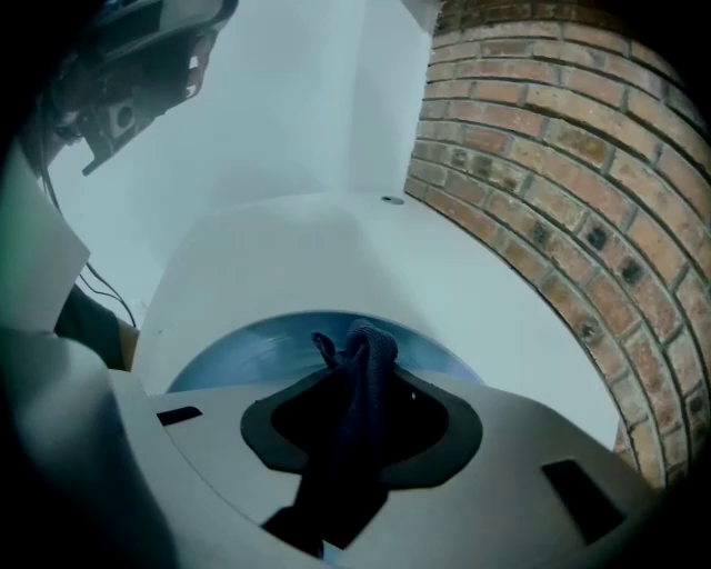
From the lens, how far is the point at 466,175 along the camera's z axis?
315 mm

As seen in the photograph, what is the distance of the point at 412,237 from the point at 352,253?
0.129 m

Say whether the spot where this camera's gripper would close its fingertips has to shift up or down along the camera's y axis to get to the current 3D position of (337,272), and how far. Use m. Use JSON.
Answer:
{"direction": "up", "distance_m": 0.064}

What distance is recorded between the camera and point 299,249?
0.788 feet

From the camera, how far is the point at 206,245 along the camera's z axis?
0.230 meters

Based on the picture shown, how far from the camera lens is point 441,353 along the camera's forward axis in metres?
0.126

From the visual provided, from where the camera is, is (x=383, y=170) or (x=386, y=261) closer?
(x=386, y=261)

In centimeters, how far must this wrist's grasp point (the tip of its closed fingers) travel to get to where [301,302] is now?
9.4

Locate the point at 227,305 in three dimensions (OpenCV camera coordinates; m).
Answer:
(-0.150, 0.026, 0.159)

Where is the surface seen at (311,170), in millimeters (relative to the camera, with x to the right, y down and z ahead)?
(-133, -299, 395)

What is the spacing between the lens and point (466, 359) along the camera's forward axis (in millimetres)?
145

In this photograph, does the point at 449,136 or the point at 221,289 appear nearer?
the point at 221,289

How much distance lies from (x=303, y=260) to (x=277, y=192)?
0.312 m

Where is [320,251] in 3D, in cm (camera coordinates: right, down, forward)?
(-5.9, -4.4, 24.0)

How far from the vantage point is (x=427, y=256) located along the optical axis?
262 mm

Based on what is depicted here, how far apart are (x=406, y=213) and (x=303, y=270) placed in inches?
11.39

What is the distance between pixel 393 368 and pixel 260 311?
0.143m

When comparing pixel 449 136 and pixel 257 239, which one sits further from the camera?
pixel 449 136

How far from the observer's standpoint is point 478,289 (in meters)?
0.219

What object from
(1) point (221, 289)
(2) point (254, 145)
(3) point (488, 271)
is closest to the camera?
(1) point (221, 289)

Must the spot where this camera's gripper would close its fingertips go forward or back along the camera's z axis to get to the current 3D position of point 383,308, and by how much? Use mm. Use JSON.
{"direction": "forward", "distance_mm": 74}

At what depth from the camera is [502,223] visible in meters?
0.273

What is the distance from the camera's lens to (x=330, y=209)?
13.88 inches

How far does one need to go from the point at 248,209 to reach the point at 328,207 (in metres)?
0.195

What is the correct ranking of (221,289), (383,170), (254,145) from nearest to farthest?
(221,289), (254,145), (383,170)

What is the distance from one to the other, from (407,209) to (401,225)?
0.341ft

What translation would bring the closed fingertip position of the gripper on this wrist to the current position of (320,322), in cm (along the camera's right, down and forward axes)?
(-2.7, -1.8, 3.0)
